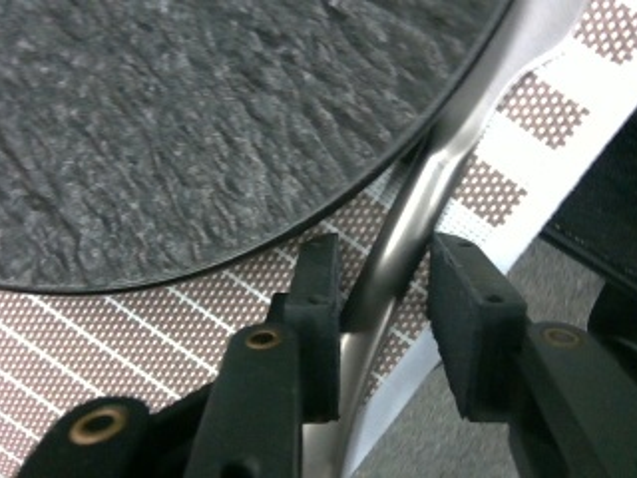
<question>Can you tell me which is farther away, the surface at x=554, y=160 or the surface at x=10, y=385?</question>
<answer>the surface at x=10, y=385</answer>
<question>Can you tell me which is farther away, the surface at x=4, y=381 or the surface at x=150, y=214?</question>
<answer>the surface at x=4, y=381</answer>
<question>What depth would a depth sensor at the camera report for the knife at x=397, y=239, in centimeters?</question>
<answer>around 10.4 centimetres</answer>
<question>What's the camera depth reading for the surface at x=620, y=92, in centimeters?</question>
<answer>around 9.5 centimetres</answer>
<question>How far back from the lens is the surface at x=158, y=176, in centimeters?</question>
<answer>around 9.7 centimetres</answer>
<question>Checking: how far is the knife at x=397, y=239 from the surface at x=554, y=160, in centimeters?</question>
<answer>around 4.2 centimetres</answer>
